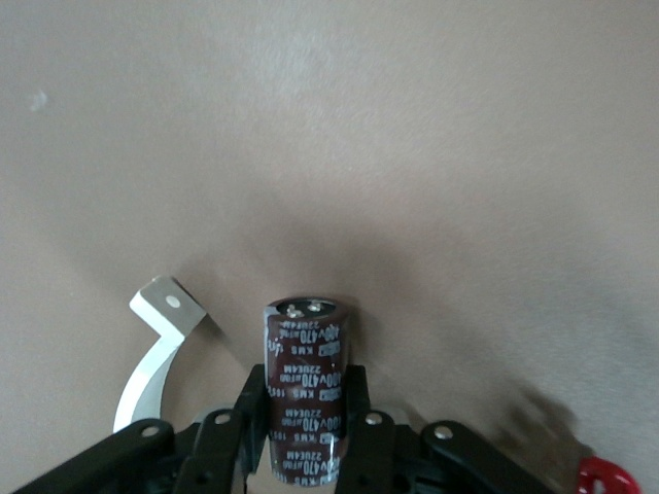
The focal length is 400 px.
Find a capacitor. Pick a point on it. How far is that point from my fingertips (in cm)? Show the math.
Where the fingertips would meet: pixel (307, 402), depth ~ 16.4 cm
Capacitor: pixel (305, 361), depth ~ 13.2 cm
Ahead = object depth - fingertip depth = 13.2 - 16.4 = -3.2 cm
Right of the fingertips ~ 0.1 cm
Down from the fingertips ~ -2.6 cm
Distance = sqrt(ahead**2 + right**2 + down**2) = sqrt((-3.2)**2 + 0.1**2 + (-2.6)**2) = 4.1 cm
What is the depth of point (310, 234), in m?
0.159
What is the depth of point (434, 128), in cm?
14.5
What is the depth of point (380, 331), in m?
0.161
